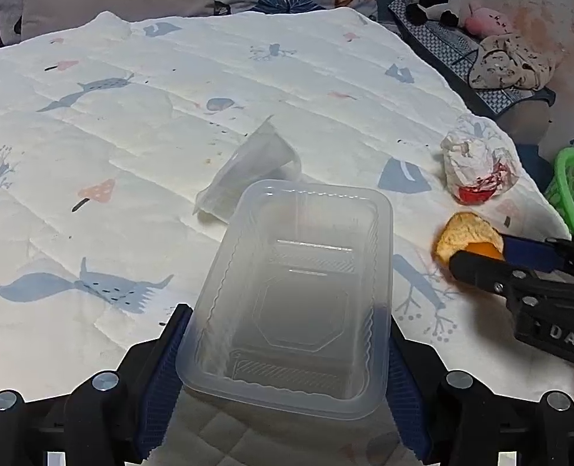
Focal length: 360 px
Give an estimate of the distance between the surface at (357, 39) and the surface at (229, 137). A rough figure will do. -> 288 mm
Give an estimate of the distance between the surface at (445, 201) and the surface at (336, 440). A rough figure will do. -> 186 mm
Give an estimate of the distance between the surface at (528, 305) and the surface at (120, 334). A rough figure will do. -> 186 mm
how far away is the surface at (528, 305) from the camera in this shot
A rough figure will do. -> 125 mm
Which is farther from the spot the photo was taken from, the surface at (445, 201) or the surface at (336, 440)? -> The surface at (445, 201)
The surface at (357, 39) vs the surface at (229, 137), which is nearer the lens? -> The surface at (229, 137)
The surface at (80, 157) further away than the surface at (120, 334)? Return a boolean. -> True
